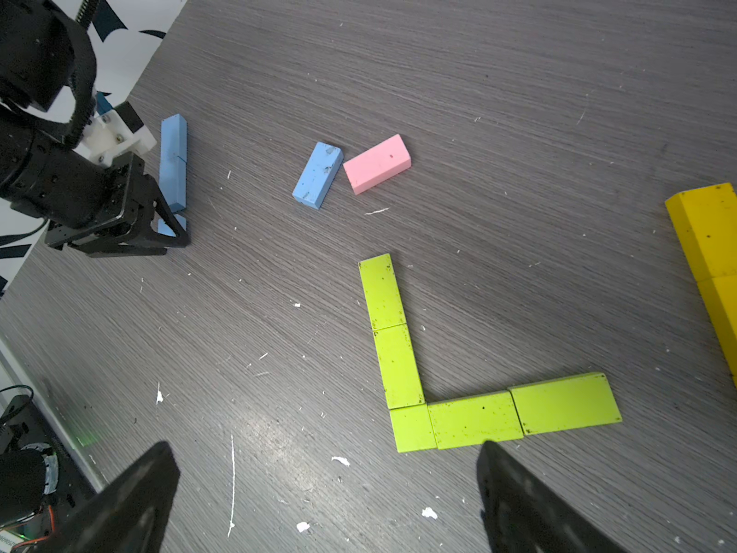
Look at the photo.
Distance of the longer light blue block seen at [172, 163] from the lens in millimetres? Digits only. 359
Distance of the pink block seen at [377, 163] from the lens in millimetres? Digits only. 303
Distance of the spot at [282, 364] from the lens in millimetres? Digits only. 293
Distance of the spot at [20, 28] from the lens in millimetres? Digits only. 165
